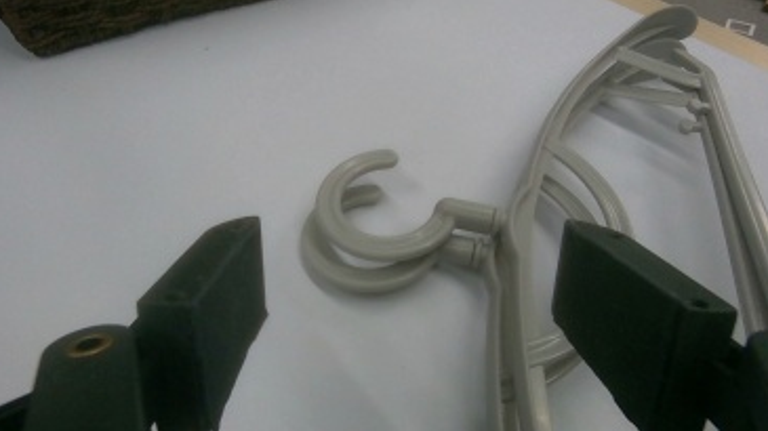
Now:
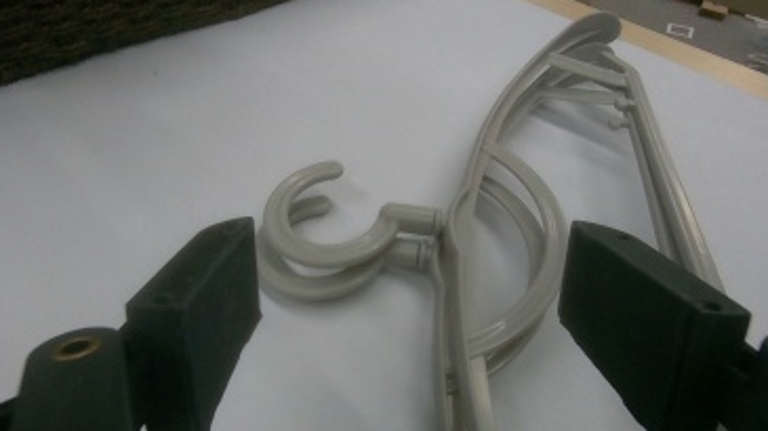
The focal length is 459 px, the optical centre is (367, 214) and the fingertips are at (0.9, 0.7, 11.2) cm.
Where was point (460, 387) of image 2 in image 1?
[516, 395]
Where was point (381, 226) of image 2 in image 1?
[437, 221]
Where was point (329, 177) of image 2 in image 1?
[383, 166]
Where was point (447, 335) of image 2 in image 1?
[501, 340]
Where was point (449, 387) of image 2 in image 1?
[503, 395]
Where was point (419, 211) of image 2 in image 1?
[478, 208]
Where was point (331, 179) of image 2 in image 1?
[385, 168]
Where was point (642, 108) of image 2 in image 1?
[718, 112]
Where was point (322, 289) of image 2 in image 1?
[373, 281]
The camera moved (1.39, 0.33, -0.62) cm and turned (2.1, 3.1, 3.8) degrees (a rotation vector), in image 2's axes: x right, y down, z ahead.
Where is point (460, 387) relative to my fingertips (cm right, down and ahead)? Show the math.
Same point in image 1: (516, 395)
Lens distortion: small
With the camera's turn undone = (516, 395) rotated by (-2.1, -3.1, -3.8) degrees = (503, 402)
Shift in x = 503 - 460 = 43 px
Pixels from centre = 503 - 367 = 136 px
Depth = (focal length * move right - pixels from centre * move ahead) / shift = (459 * 1.39 - 136 * (-0.62)) / 43 = (638.01 - (-84.32)) / 43 = 722.33 / 43 = 16.8 cm
Right of the camera = (x - centre x) * depth / focal length = (460 - 367) * 16.8 / 459 = 3.4 cm
Down from the camera = (y - centre y) * depth / focal length = (387 - 214) * 16.8 / 459 = 6.3 cm
From the fingertips = (right, down, depth) - fingertips = (3.4, 6.3, 16.8) - (0.9, 0.7, 11.2) = (2.5, 5.6, 5.6) cm
If I closed now, would that point be between the fingertips? no
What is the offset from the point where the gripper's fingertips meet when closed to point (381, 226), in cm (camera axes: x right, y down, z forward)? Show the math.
Same point in image 1: (437, 221)
Lens distortion: small
With the camera's turn undone = (437, 221) rotated by (-2.1, -3.1, -3.8) degrees = (413, 234)
Shift in x = 413 - 381 = 32 px
Pixels from centre = 413 - 367 = 46 px
Depth = (focal length * move right - pixels from centre * move ahead) / shift = (459 * 1.39 - 46 * (-0.62)) / 32 = (638.01 - (-28.52)) / 32 = 666.53 / 32 = 20.8 cm
Right of the camera = (x - centre x) * depth / focal length = (381 - 367) * 20.8 / 459 = 0.6 cm
Down from the camera = (y - centre y) * depth / focal length = (226 - 214) * 20.8 / 459 = 0.5 cm
From the fingertips = (right, down, depth) - fingertips = (0.6, 0.5, 20.8) - (0.9, 0.7, 11.2) = (-0.3, -0.2, 9.6) cm
If I closed now, would that point be between the fingertips? no
